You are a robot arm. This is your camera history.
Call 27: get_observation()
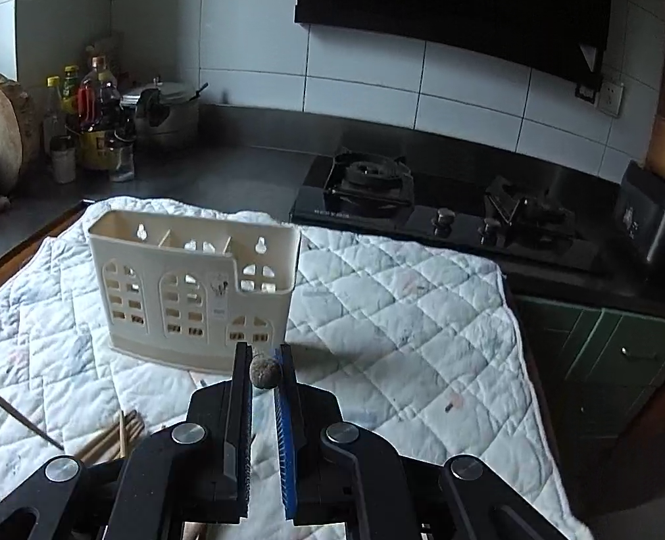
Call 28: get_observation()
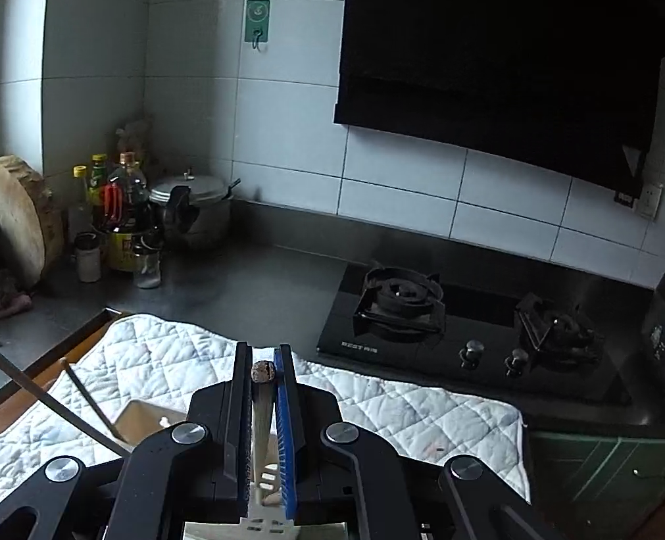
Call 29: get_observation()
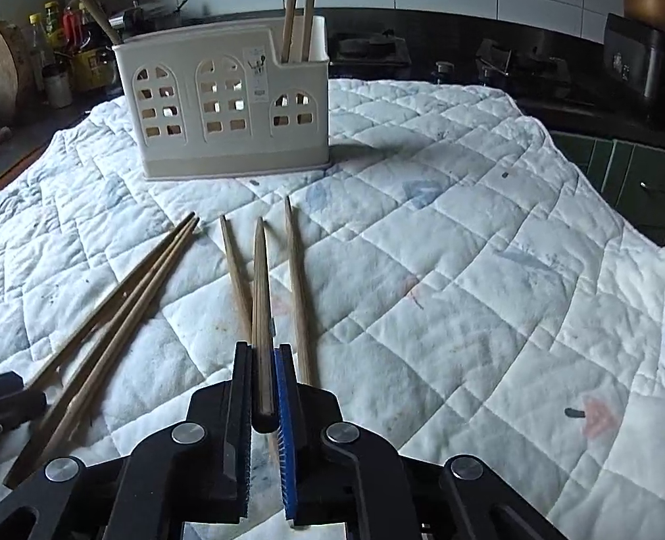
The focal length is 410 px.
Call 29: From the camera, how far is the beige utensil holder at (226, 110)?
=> Roughly 333 mm from the viewpoint.
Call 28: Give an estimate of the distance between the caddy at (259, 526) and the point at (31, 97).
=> It's about 986 mm.
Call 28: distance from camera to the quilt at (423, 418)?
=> 601 mm, roughly.
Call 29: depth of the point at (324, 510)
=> The camera is 65 mm from the point at (324, 510).
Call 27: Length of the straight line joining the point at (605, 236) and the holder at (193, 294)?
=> Best guess: 1098 mm.
